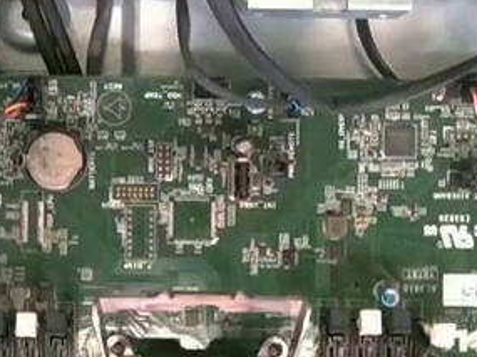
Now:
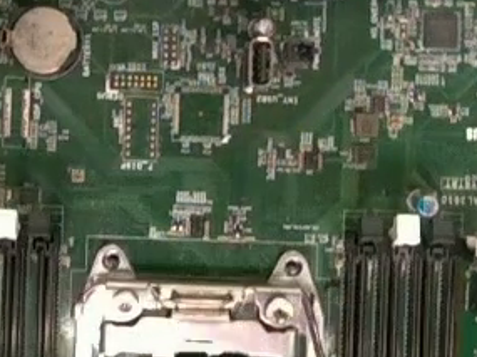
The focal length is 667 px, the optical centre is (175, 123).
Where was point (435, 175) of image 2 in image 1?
[398, 267]
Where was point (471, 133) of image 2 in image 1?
[428, 229]
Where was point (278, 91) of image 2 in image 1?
[258, 198]
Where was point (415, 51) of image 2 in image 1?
[378, 159]
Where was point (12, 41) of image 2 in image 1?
[27, 162]
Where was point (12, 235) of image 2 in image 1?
[32, 334]
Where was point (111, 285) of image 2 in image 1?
out of view
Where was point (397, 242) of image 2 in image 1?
[362, 332]
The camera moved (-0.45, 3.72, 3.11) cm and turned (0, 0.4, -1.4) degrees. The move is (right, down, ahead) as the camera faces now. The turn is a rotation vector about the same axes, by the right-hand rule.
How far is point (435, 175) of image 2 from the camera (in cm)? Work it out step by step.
Same point in image 1: (398, 267)
Lens distortion: small
Corrected for the turn = (398, 267) rotated by (0, -0.4, 1.4) degrees = (389, 272)
Shift in y = 272 − 175 = 97 px
Pixels from centre = 272 − 123 = 149 px
Depth = (focal length × move down − pixels from centre × move ahead) ÷ shift = (667 × 3.72 − 149 × 3.11) ÷ 97 = (2481.24 − 463.39) ÷ 97 = 2017.85 ÷ 97 = 20.8 cm
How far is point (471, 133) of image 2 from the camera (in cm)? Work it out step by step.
Same point in image 1: (428, 229)
Lens distortion: small
Corrected for the turn = (428, 229) rotated by (0, -0.4, 1.4) degrees = (420, 235)
Shift in y = 235 − 133 = 102 px
Pixels from centre = 235 − 123 = 112 px
Depth = (focal length × move down − pixels from centre × move ahead) ÷ shift = (667 × 3.72 − 112 × 3.11) ÷ 102 = (2481.24 − 348.32) ÷ 102 = 2132.92 ÷ 102 = 20.9 cm
